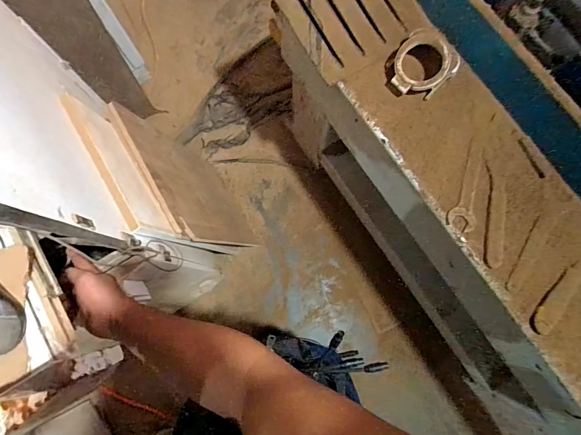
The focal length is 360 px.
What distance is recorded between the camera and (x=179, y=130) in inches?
60.75

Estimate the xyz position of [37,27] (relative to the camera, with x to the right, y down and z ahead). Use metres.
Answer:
(-0.707, -0.531, 0.999)

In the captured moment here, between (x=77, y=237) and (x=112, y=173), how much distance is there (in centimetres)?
25.7

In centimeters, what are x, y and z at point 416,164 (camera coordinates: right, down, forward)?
(27.2, -11.4, 77.1)

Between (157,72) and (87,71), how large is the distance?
482 mm

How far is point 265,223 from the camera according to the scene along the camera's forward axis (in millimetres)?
1498

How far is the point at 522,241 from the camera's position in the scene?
724mm

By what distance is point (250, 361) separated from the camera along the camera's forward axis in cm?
39.9

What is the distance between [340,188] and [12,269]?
3.684 feet

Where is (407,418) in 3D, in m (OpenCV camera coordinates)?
(0.488, 0.837, 1.492)

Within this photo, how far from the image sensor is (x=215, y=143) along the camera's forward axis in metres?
1.529

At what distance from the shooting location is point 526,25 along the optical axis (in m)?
0.724

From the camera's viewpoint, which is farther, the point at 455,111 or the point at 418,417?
the point at 418,417

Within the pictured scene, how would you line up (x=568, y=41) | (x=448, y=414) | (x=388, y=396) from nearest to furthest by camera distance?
(x=568, y=41)
(x=448, y=414)
(x=388, y=396)

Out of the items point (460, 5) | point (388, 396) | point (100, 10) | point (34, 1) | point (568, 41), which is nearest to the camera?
point (568, 41)

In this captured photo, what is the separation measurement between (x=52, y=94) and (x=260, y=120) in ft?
3.096

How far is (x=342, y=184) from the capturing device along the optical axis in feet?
4.422

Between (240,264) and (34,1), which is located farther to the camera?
(240,264)

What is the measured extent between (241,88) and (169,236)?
1008 mm

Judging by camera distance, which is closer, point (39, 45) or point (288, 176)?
point (39, 45)

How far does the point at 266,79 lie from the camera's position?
1560 mm

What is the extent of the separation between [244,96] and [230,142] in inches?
8.64

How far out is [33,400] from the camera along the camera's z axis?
28.7 cm
